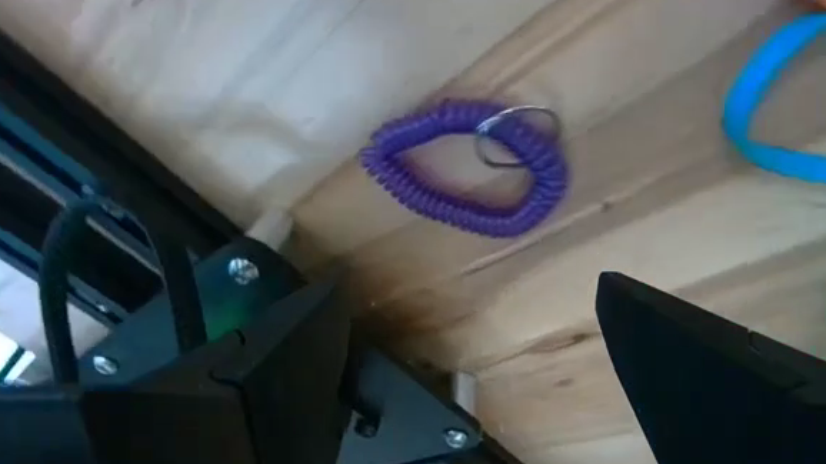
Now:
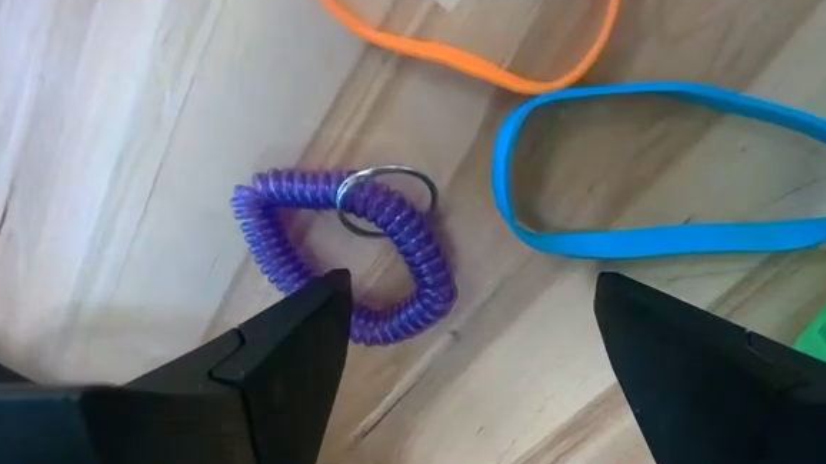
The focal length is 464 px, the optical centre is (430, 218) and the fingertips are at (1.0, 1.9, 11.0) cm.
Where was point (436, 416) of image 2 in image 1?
[547, 269]
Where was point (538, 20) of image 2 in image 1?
out of view
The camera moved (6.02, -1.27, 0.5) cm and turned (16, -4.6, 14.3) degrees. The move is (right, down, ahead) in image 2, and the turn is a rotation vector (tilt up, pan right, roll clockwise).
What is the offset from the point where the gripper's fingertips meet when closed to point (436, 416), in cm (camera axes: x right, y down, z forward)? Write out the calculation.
In image 1: (547, 269)
Lens distortion: small
Without the rotation = (547, 269) rotated by (-16, 4.6, -14.3) degrees = (623, 370)
Parallax in x = 623 - 436 = 187 px
Pixels from centre = 623 - 430 = 193 px
Depth = (focal length · move right - pixels from centre · move ahead) / parallax = (464 · 6.02 - 193 · 0.5) / 187 = (2793.28 - 96.5) / 187 = 2696.78 / 187 = 14.4 cm
Right of the camera = (x - centre x) · depth / focal length = (436 - 430) · 14.4 / 464 = 0.2 cm
Down from the camera = (y - centre y) · depth / focal length = (416 - 218) · 14.4 / 464 = 6.1 cm
From the fingertips = (right, down, depth) - fingertips = (0.2, 6.1, 14.4) - (1.0, 1.9, 11.0) = (-0.8, 4.2, 3.4) cm
Between the fingers? no
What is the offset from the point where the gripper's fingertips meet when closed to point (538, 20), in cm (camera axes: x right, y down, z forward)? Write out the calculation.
In image 1: out of view, so can't triangulate
Depth ≈ 9.4 cm
Right of the camera = (x - centre x) · depth / focal length = (538 - 430) · 9.4 / 464 = 2.2 cm
Down from the camera = (y - centre y) · depth / focal length = (20 - 218) · 9.4 / 464 = -4.0 cm
From the fingertips = (right, down, depth) - fingertips = (2.2, -4.0, 9.4) - (1.0, 1.9, 11.0) = (1.2, -5.9, -1.6) cm
Between the fingers? no
